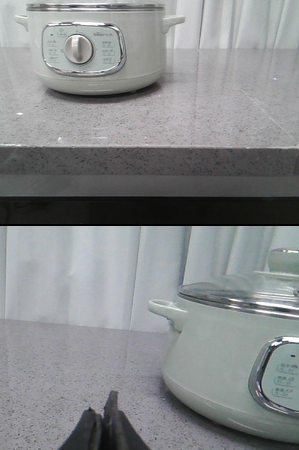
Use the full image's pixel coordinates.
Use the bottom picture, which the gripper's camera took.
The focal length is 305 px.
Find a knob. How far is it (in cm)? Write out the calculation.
Location: (287, 259)
Edges: (286, 272), (287, 248)
Span in the image = √((287 − 286)² + (272 − 248)²) = 24 px
Real span ≈ 2.6 cm
Distance = focal length × real span ÷ span in the image = 305 × 2.6 ÷ 24 = 33.0 cm
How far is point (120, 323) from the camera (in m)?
0.782
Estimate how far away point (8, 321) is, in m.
0.760
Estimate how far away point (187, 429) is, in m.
0.333
